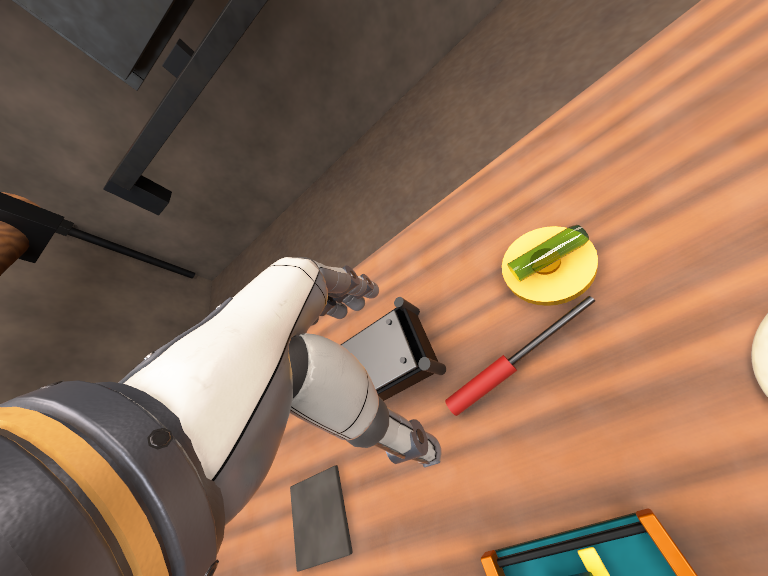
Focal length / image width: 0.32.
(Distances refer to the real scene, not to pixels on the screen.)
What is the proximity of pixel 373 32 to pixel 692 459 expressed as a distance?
245.7cm

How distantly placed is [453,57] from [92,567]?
263.7 cm

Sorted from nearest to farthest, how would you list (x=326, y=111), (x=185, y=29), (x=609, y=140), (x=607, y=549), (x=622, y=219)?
(x=607, y=549), (x=622, y=219), (x=609, y=140), (x=185, y=29), (x=326, y=111)

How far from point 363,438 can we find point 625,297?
32.1 cm

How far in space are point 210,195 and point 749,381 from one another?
9.385ft

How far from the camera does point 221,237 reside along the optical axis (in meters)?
2.635

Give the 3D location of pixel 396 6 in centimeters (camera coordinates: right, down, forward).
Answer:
(8.0, -180.9, 175.4)

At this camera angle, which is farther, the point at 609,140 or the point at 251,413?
the point at 609,140

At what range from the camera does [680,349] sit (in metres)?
0.251

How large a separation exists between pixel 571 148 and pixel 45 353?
9.044 feet

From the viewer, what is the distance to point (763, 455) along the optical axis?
0.207 m

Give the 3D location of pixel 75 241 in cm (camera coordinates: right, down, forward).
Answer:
(-244.2, -36.8, 216.1)

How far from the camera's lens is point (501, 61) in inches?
66.09

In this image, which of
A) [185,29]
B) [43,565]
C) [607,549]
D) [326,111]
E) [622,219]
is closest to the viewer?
[43,565]

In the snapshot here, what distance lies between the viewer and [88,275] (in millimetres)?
2101

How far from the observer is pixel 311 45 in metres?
1.776

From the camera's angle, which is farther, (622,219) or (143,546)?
(622,219)

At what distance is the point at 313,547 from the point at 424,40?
264.9 cm

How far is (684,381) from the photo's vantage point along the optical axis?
243 mm

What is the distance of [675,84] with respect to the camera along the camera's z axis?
0.335 m

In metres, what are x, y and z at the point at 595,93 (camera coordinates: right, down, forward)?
(0.302, -0.278, 0.390)

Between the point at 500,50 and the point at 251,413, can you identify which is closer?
the point at 251,413

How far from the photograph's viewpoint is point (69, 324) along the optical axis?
1852 millimetres
